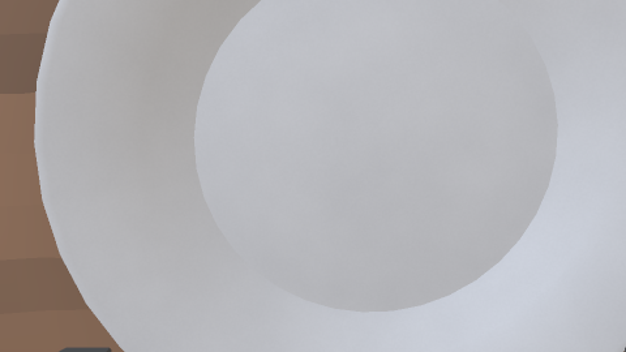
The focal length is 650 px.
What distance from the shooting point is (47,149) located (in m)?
0.198

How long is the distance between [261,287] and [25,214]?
0.282 ft

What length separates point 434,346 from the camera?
9.13 inches

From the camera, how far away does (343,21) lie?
206 mm

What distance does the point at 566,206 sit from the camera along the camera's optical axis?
221mm

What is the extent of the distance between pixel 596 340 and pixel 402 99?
0.342 ft

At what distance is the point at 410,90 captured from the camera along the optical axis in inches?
8.36

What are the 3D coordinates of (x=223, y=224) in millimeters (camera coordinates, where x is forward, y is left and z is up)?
(224, 31, -17)

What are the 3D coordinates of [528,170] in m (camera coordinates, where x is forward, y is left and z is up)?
(0.220, -0.073, 0.002)

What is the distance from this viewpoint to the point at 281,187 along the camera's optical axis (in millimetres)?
221

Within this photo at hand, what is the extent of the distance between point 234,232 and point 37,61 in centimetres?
8.6

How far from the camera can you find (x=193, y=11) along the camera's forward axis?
0.655ft

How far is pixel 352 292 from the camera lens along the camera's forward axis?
232 mm
